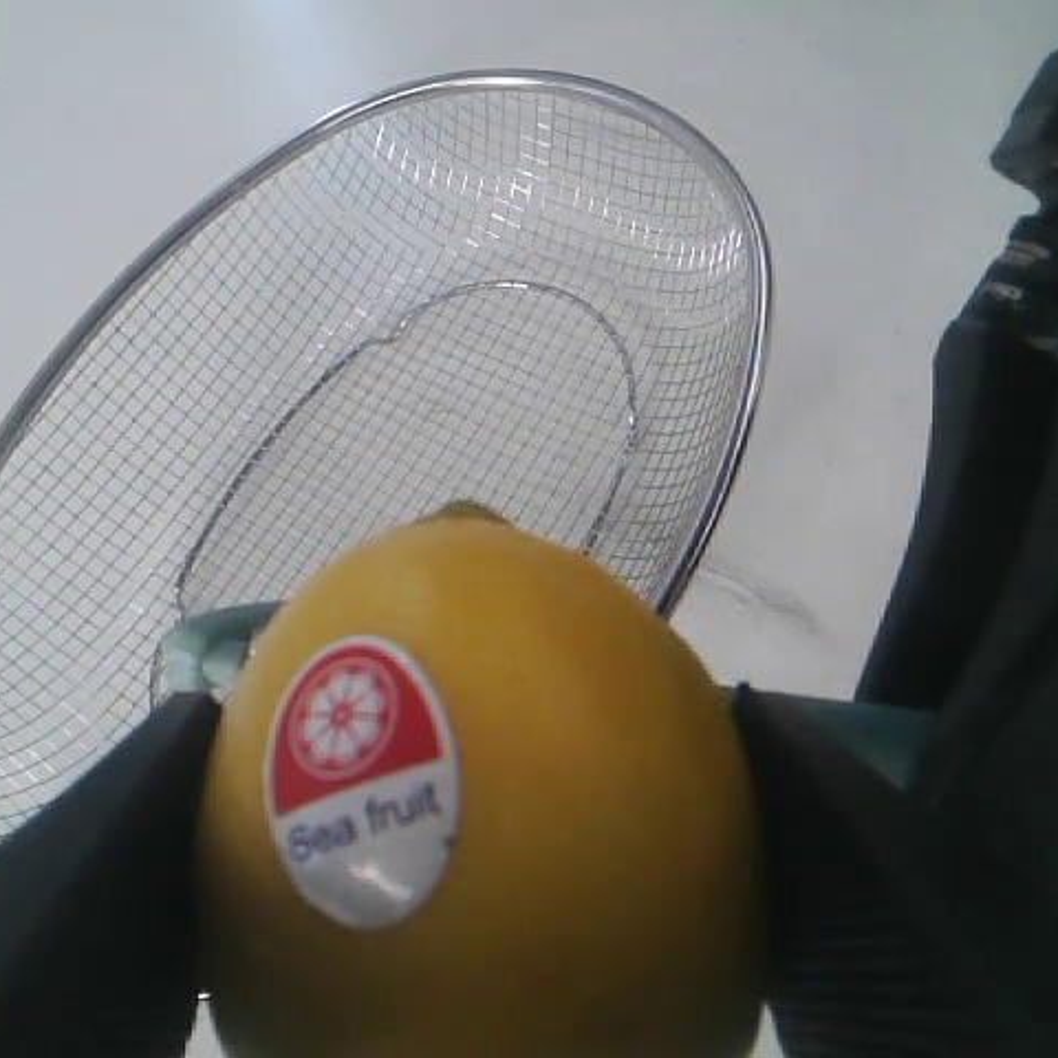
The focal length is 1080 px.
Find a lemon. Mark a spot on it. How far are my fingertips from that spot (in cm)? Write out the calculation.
Where the fingertips would meet: at (478, 769), depth ~ 12.0 cm
Lemon: at (479, 805), depth ~ 8.7 cm
Ahead = object depth - fingertip depth = 8.7 - 12.0 = -3.3 cm
Right of the fingertips ~ 0.0 cm
Down from the fingertips ~ -0.6 cm
Straight-line distance = sqrt(ahead**2 + right**2 + down**2) = sqrt((-3.3)**2 + 0.0**2 + (-0.6)**2) = 3.4 cm
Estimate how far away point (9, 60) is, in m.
0.550
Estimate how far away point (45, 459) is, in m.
0.354
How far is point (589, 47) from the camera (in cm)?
46.1
